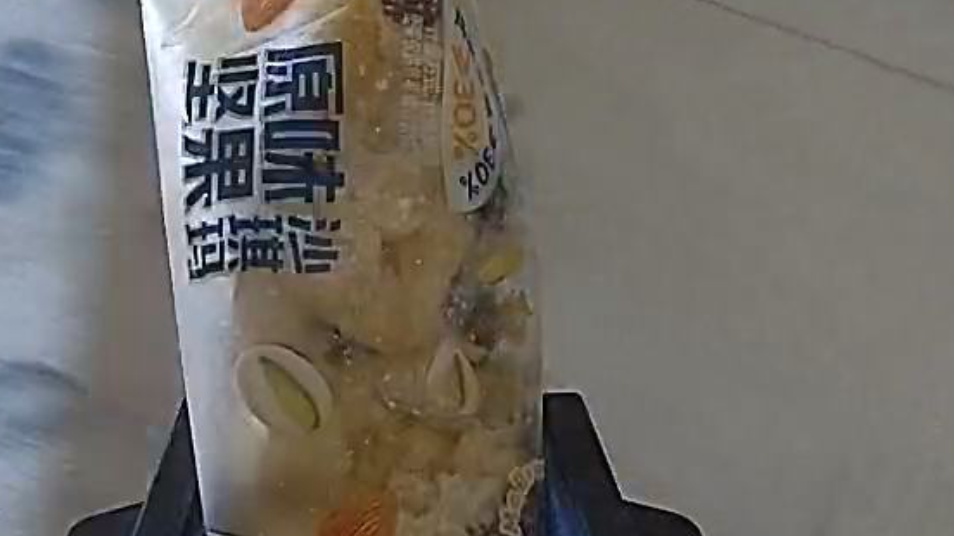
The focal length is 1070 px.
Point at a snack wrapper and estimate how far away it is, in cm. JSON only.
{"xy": [332, 142], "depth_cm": 9.8}
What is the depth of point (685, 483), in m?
0.791
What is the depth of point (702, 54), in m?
0.973
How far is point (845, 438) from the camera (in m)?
0.778
